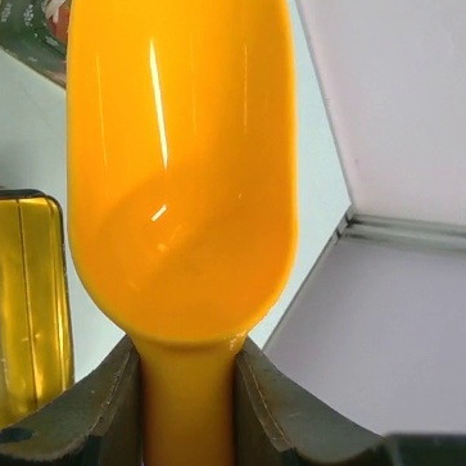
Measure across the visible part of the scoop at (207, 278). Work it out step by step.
True size ≈ 4.6 cm
Edge pixels: (83, 280), (287, 278)
Size in pixels = sqrt((287 - 83)^2 + (280 - 278)^2) = 204 px
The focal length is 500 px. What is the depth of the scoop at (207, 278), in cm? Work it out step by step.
Distance from the camera = focal length * true size / size in pixels = 500 * 4.6 / 204 = 11.3 cm
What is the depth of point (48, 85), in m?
0.32
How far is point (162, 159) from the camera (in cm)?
11.7
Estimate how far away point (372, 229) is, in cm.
72.3
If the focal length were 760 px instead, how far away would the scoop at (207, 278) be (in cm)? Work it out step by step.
Distance from the camera = focal length * true size / size in pixels = 760 * 4.6 / 204 = 17.1 cm
